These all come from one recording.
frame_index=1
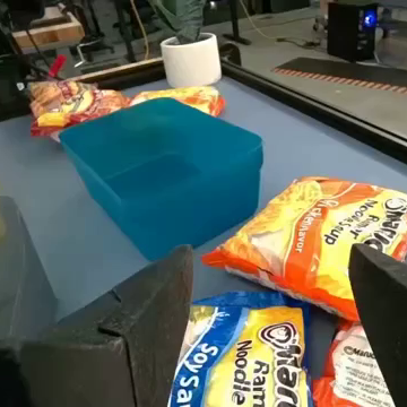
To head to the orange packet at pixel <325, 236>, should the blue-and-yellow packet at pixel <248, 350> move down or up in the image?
Up
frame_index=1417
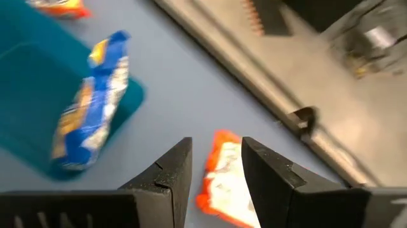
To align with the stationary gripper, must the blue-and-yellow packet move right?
Yes
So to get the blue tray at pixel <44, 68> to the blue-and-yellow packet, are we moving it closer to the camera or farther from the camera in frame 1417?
Closer
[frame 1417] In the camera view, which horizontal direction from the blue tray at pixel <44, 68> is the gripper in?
Right
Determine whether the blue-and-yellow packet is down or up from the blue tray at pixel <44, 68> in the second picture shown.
Down
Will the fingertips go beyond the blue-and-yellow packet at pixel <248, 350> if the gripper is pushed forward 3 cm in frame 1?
No
